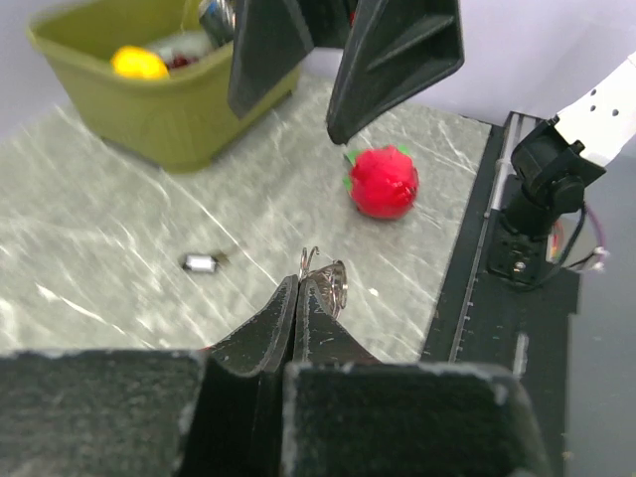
How wide should I open the fingers to get around the red strawberry-shaped fruit seen at <383, 181>, in m? Number only. 0.090
What's the distance to the red strawberry-shaped fruit seen at <383, 181> from the camera position, in m? Number only. 0.469
